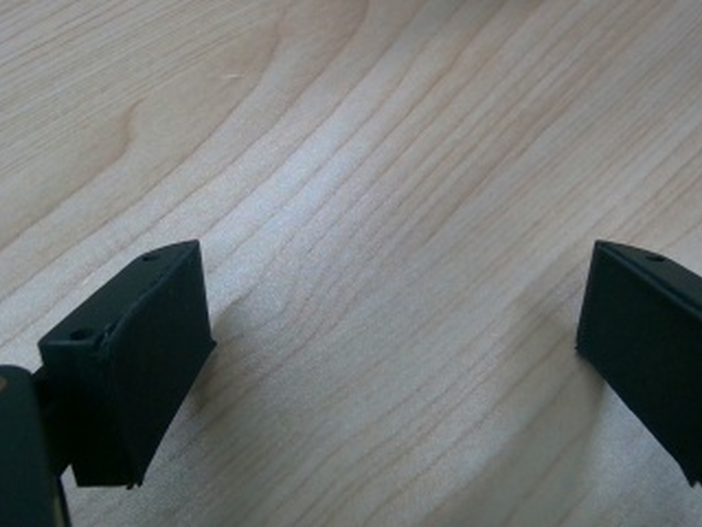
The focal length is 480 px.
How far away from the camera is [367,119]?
0.129 meters

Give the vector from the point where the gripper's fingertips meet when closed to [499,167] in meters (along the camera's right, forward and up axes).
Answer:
(0.027, 0.008, 0.032)

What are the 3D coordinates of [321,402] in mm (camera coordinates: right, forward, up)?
(-6, 97, -28)

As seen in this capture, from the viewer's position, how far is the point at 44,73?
0.138m

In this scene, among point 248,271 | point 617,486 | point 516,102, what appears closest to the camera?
point 617,486

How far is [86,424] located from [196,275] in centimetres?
3.0

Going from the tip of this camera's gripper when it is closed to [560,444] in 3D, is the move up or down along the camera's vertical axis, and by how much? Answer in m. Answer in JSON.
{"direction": "down", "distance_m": 0.028}

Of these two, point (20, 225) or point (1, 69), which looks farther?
point (1, 69)

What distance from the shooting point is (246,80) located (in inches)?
5.33

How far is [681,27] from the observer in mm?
144

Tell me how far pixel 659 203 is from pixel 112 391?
124mm

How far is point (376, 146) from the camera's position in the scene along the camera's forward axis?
0.125 meters

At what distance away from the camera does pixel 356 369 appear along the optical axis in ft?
0.327

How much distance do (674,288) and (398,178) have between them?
67 mm

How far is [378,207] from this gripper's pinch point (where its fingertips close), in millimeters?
22

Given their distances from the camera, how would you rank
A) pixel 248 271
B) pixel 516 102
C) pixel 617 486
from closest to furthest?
1. pixel 617 486
2. pixel 248 271
3. pixel 516 102

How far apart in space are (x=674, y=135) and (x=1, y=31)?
198 millimetres

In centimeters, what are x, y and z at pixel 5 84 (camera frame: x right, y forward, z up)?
(-9.9, 13.6, 5.1)

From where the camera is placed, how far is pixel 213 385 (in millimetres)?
99

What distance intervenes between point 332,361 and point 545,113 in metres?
0.089

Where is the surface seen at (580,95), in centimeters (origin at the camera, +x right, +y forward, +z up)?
(6.4, 13.2, 4.7)

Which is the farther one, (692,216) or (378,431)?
(692,216)

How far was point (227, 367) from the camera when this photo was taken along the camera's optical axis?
3.95 inches

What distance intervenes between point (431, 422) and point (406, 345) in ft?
0.053

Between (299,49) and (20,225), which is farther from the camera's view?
(299,49)

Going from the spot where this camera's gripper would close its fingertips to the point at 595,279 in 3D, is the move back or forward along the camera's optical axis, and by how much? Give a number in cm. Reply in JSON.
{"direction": "back", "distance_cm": 2.8}

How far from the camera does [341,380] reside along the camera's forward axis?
0.099m
